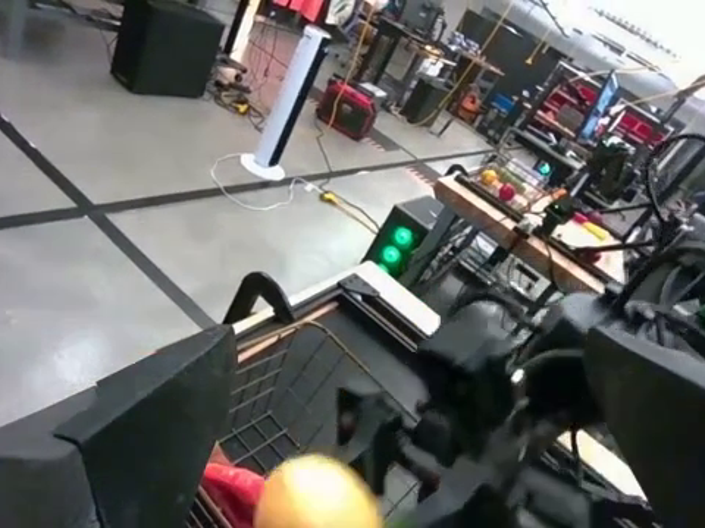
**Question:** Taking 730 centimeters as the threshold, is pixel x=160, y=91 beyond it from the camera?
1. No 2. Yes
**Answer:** 1. No

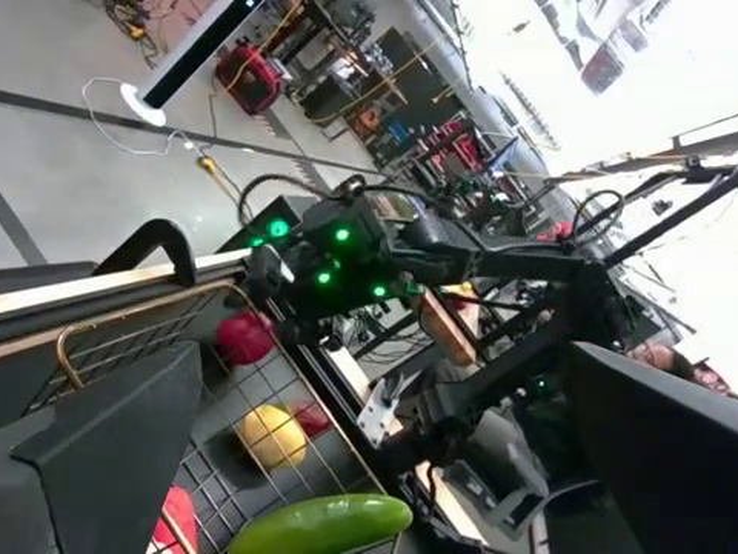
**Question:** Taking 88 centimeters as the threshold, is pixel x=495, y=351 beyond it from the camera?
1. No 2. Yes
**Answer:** 2. Yes

